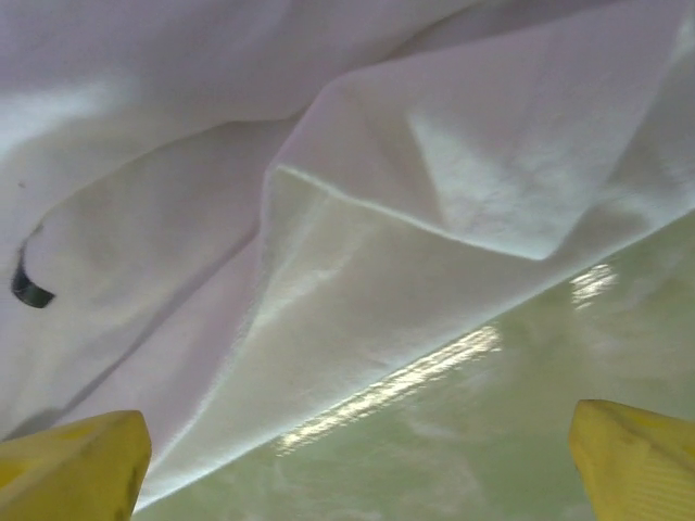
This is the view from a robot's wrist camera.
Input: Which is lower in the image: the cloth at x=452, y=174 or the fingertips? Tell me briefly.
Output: The fingertips are lower in the image.
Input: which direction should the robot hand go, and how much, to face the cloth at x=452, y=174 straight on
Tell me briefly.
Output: 2.4cm to the right and 4.7cm up should do it.
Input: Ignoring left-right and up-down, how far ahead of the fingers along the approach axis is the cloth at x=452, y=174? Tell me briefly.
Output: About 3.9cm.
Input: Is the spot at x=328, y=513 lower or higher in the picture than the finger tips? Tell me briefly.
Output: The spot at x=328, y=513 is lower in the picture.
